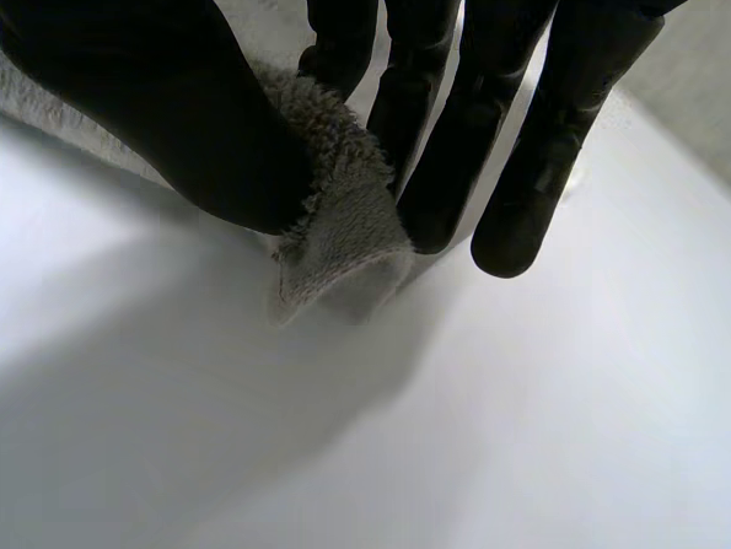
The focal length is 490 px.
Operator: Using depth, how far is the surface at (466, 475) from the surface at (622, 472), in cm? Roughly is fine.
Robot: 8
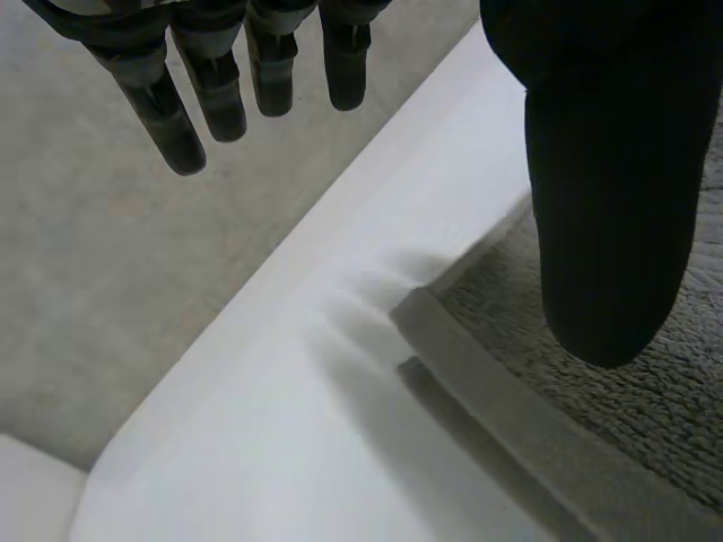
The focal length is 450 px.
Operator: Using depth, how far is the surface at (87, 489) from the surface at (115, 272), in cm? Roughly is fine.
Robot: 22
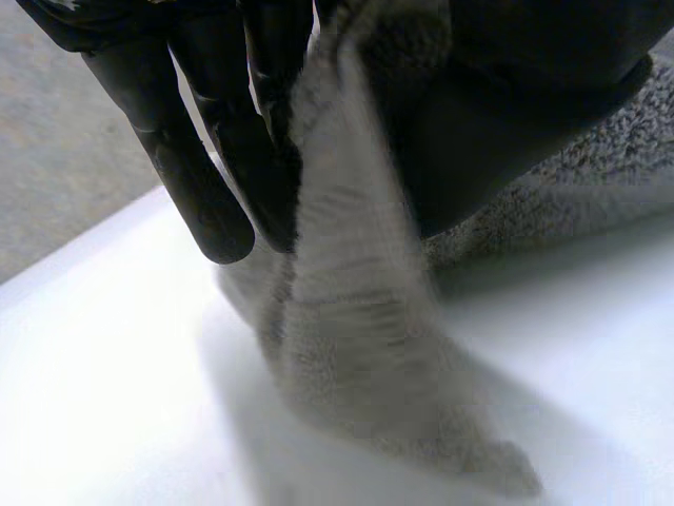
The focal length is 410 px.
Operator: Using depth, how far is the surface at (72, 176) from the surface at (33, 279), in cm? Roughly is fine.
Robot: 15
